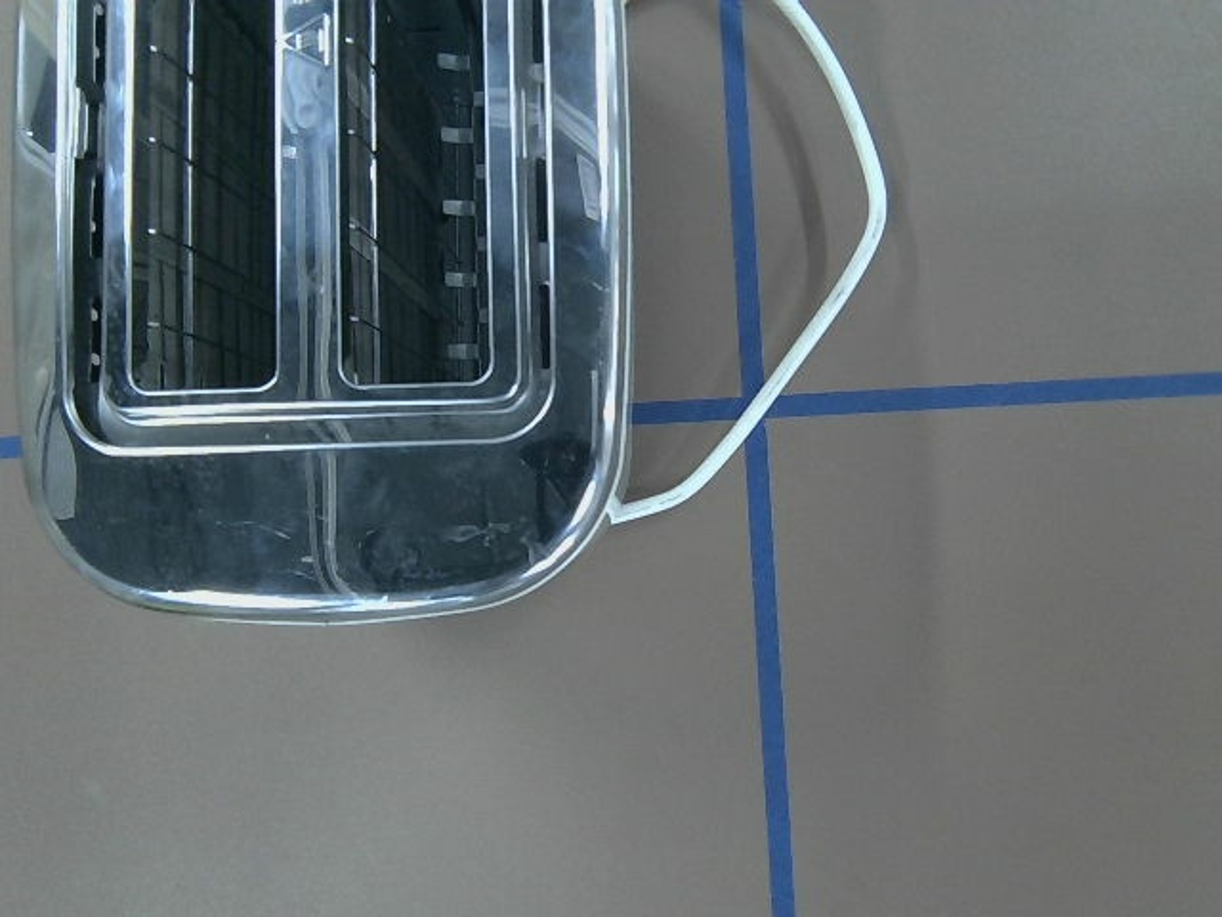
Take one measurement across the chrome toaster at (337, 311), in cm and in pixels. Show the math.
Physical span ≈ 15.2 cm
Edge pixels: (16, 311), (629, 311)
Apparent span = 629 - 16 = 613 px
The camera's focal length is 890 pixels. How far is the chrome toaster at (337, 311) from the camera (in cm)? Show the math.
Depth = focal length · physical span / apparent span = 890 · 15.2 / 613 = 22.1 cm
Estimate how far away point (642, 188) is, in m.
0.400
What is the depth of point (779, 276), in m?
0.395
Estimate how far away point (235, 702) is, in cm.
39.4
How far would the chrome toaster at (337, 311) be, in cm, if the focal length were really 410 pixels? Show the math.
Depth = focal length · physical span / apparent span = 410 · 15.2 / 613 = 10.2 cm
